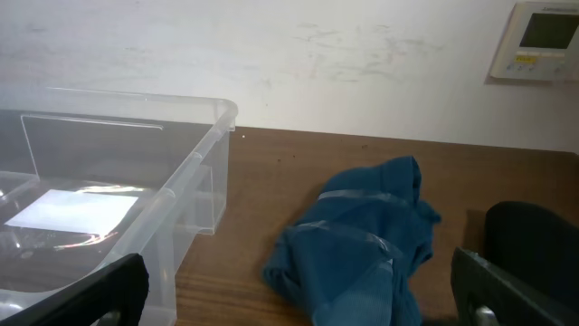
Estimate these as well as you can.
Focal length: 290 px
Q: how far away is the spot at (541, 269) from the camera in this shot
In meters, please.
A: 0.27 m
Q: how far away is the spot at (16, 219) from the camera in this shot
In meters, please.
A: 0.35 m
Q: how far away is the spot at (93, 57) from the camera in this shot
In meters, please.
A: 0.58 m
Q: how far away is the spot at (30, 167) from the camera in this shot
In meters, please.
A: 0.42 m
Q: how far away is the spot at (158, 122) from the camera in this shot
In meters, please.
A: 0.37 m
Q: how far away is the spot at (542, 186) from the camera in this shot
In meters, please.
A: 0.47 m
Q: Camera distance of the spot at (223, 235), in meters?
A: 0.34 m
